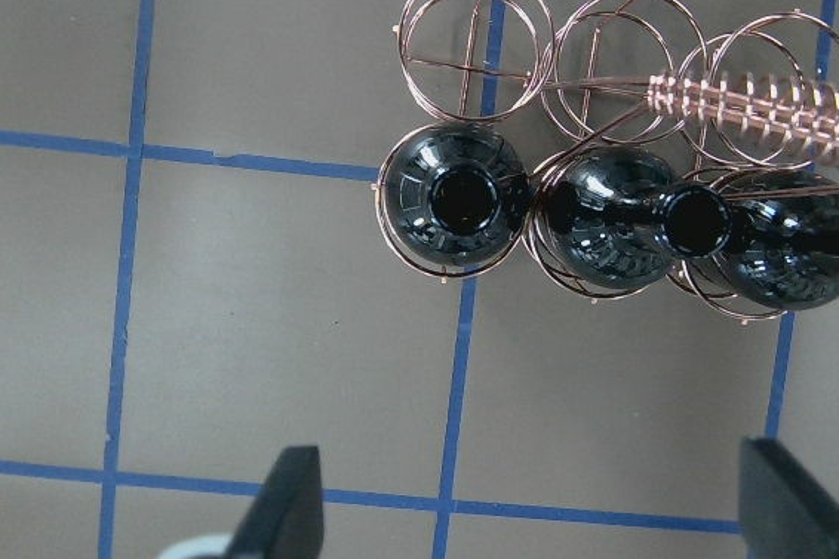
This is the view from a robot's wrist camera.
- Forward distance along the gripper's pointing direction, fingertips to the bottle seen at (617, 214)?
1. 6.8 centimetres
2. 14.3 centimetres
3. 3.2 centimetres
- 2. 14.3 centimetres
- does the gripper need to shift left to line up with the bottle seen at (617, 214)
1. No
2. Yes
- 1. No
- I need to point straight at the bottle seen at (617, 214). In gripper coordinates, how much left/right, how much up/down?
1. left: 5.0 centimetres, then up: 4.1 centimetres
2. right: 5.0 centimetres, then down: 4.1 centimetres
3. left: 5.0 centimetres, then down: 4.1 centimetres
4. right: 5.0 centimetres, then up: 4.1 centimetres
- 4. right: 5.0 centimetres, then up: 4.1 centimetres
